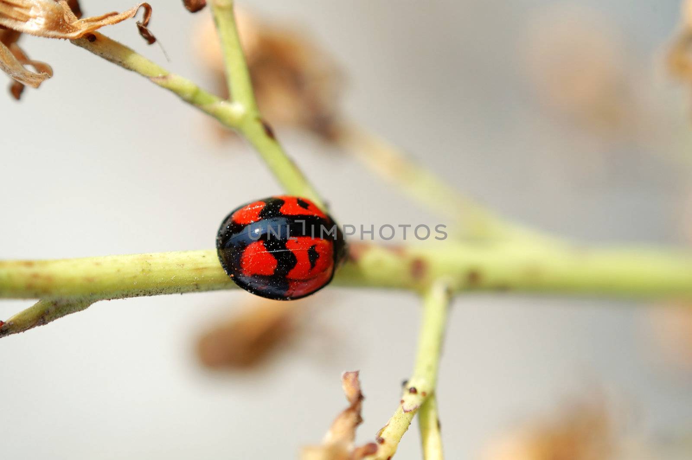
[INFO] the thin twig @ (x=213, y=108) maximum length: 0.012 m
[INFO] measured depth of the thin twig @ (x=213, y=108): 0.044 m
